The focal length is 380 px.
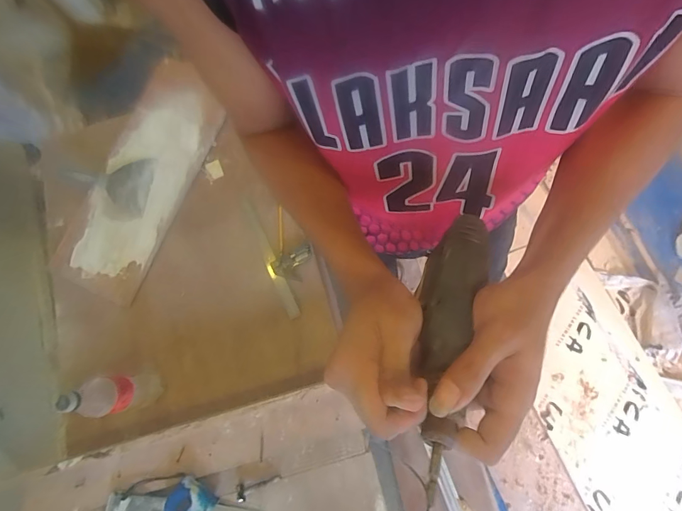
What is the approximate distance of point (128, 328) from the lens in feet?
2.639

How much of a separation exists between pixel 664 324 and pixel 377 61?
1.648 metres

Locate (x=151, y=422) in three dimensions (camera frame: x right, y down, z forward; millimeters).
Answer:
(-379, 336, 755)

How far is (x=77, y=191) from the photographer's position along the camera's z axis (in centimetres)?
88.8

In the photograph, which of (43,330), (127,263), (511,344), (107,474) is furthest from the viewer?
(43,330)

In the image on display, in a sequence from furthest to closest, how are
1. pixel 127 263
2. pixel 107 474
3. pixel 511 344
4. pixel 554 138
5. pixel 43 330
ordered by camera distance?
pixel 43 330, pixel 127 263, pixel 107 474, pixel 554 138, pixel 511 344

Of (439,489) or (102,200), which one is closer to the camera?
(102,200)

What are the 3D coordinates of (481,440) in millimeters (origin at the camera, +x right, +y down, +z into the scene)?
(95, 125, 254)

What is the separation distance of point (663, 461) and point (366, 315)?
156.8cm

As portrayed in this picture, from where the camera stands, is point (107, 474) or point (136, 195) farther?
point (136, 195)

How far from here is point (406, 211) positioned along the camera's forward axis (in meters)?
0.437

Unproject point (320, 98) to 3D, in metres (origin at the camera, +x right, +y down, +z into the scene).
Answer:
(-0.015, -0.116, 0.277)

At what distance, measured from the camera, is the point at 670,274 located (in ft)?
4.884

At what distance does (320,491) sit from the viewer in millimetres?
718

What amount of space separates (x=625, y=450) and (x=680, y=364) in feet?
1.248

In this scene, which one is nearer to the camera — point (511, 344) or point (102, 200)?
point (511, 344)

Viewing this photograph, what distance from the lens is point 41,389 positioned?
1393 millimetres

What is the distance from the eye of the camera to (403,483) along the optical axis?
1.398 meters

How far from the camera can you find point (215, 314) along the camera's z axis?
2.639 ft

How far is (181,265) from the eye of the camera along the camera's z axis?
84.2 centimetres

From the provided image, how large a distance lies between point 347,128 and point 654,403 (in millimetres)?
1586

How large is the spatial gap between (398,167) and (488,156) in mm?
79

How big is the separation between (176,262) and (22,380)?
1.077m
